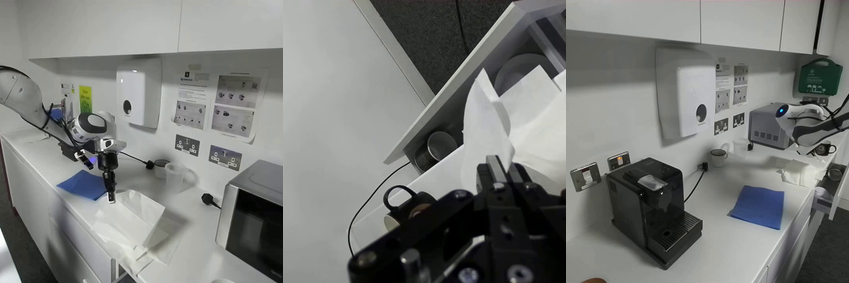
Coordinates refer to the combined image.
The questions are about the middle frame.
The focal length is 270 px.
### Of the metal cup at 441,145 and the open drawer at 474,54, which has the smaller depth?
That would be the open drawer.

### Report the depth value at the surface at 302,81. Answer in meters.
1.418 meters from the camera.

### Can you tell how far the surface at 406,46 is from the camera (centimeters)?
I'd say 184.8 centimeters.

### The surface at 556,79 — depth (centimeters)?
About 25.6 centimeters from the camera.

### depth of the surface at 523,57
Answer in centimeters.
Maybe 47.2 centimeters.

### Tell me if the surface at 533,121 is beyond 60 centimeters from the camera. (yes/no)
No

